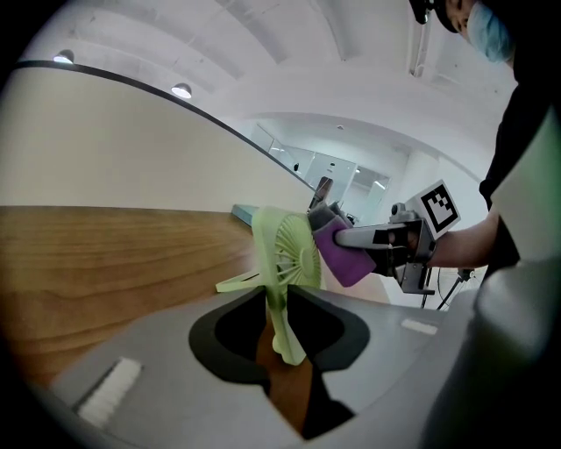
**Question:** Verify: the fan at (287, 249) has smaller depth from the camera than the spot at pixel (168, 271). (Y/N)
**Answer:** Y

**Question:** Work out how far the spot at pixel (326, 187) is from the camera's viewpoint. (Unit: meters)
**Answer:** It's roughly 1.648 m from the lens.

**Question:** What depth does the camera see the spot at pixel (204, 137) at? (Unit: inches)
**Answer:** Depth: 11.0 in.

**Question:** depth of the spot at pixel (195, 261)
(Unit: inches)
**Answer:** Maybe 7.3 in.

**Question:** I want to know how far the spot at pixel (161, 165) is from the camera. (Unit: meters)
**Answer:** Estimated at 0.229 m.

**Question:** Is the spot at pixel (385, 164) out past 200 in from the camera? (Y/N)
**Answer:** N

